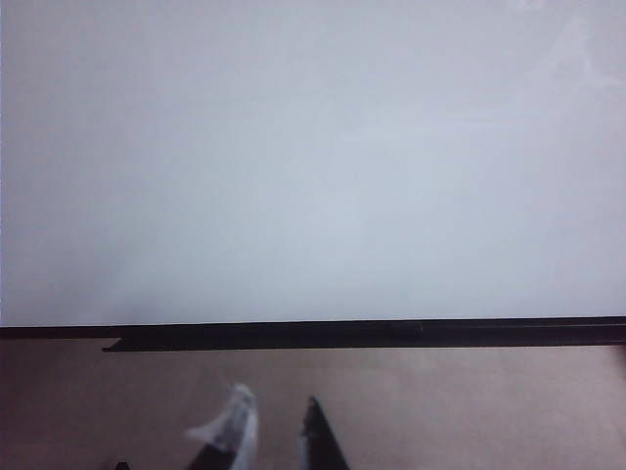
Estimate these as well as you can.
The camera's distance to pixel (138, 177) comes out to 43.0 centimeters.
The camera's distance to pixel (50, 199) comes out to 44.8 centimeters.
The camera's distance to pixel (419, 229) comes out to 42.3 centimeters.
The camera's distance to pixel (435, 250) comes out to 43.2 centimeters.
The camera's distance to pixel (156, 310) comes out to 50.2 centimeters.
The camera's distance to pixel (126, 381) comes out to 74.0 centimeters.
From where the picture was taken, pixel (271, 405) is about 54.1 centimeters away.
